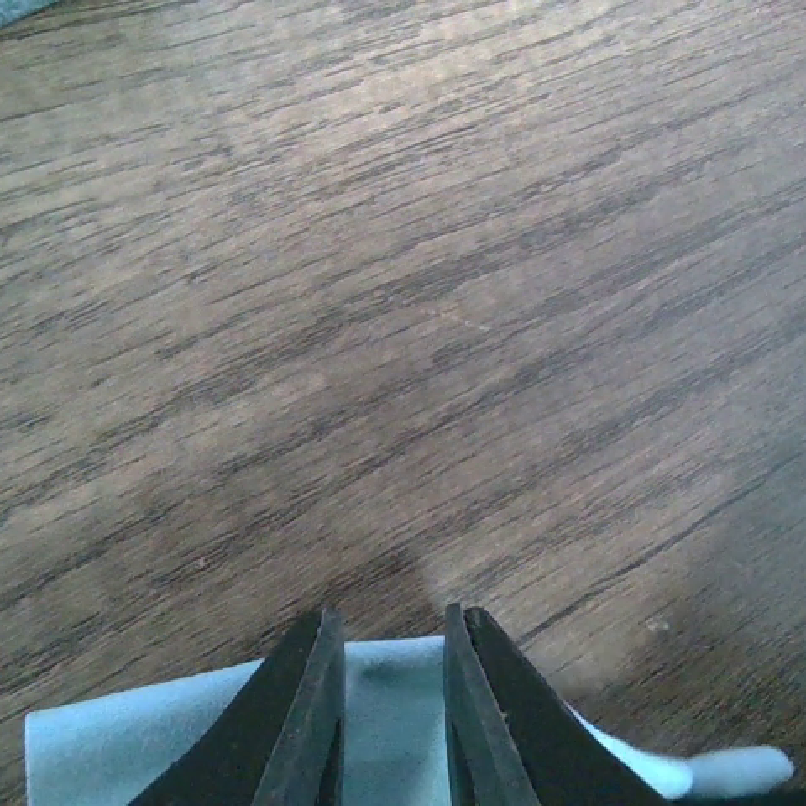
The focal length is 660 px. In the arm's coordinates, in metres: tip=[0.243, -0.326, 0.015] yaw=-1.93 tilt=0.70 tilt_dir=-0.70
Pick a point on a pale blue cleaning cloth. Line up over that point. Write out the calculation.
Pale blue cleaning cloth: pixel (94, 751)
Where the gripper would land: (385, 643)
Error right in the picture ~ -0.040 m
Error up in the picture ~ -0.012 m
Picture right, in the arm's axes = (cos(yaw), sin(yaw)) = (cos(-1.93), sin(-1.93)) = (-0.352, -0.936)
Picture up, in the arm's axes = (-sin(yaw), cos(yaw)) = (0.936, -0.352)
Move = error right * picture right + error up * picture up = -0.040 * (-0.352, -0.936) + (-0.012) * (0.936, -0.352) = (0.003, 0.042) m
Goal = tip + move = (0.243, -0.326) + (0.003, 0.042) = (0.246, -0.284) m
Length of the move = sqrt(0.003**2 + 0.042**2) = 0.042 m
Lined up before moving (within 0.02 m)? 0.042 >= 0.02, so no
